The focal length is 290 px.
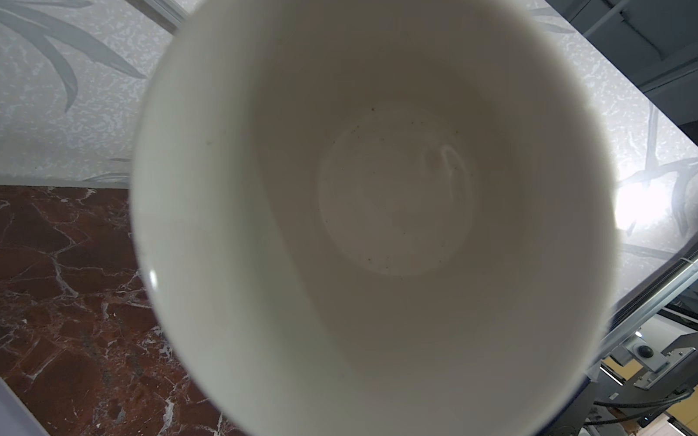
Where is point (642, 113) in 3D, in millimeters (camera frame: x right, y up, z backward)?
(621, 206, -620)

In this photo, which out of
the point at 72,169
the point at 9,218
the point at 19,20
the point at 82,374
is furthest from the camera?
the point at 72,169

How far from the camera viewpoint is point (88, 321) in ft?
1.413

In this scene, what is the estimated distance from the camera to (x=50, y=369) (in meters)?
0.358

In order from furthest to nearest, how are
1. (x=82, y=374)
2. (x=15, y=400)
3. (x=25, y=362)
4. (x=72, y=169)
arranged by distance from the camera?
(x=72, y=169) → (x=82, y=374) → (x=25, y=362) → (x=15, y=400)

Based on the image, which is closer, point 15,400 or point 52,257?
point 15,400

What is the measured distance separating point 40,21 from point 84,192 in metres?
0.296

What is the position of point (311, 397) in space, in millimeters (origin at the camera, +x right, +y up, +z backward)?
(-9, -39, -68)

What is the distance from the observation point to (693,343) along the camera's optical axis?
579mm

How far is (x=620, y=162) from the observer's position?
62.8 centimetres

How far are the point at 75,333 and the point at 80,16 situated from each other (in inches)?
17.46

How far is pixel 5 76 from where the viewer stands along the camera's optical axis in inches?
17.06

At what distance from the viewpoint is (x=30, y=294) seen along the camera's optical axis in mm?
401

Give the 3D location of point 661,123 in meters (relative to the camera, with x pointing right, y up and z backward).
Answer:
(0.662, 0.188, -0.621)

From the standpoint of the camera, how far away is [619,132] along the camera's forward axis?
0.624m

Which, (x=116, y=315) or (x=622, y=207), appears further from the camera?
(x=622, y=207)

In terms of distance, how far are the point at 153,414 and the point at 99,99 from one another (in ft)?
1.746

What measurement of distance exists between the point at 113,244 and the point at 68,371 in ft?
0.831

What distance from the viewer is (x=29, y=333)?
36.9 cm

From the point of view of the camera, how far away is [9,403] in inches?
12.06

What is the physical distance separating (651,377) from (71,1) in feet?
3.955

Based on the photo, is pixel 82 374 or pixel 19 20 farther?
pixel 19 20

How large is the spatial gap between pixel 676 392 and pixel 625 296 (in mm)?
175
